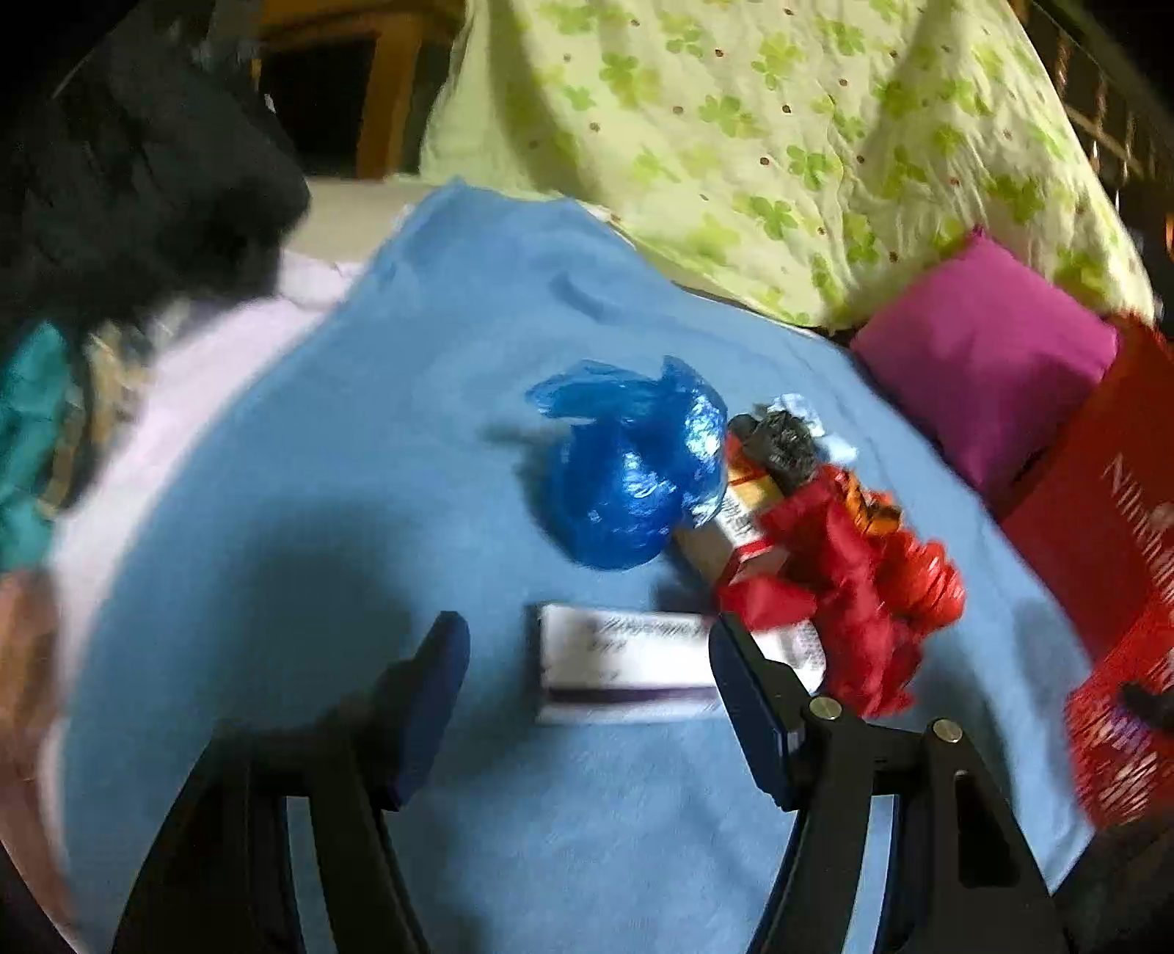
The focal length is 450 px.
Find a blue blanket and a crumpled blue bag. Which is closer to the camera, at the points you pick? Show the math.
Blue blanket: at (367, 478), depth ≈ 21.7 cm
Crumpled blue bag: at (632, 470), depth ≈ 17.6 cm
Compare the depths: 17.6 < 21.7
Closer to the camera: crumpled blue bag
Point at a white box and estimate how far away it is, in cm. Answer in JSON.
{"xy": [624, 665], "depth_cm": 16.0}
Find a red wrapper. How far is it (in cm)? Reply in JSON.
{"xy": [859, 588], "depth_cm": 17.1}
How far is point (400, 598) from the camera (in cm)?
17.7
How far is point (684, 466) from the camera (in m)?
0.17
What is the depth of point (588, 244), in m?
0.46
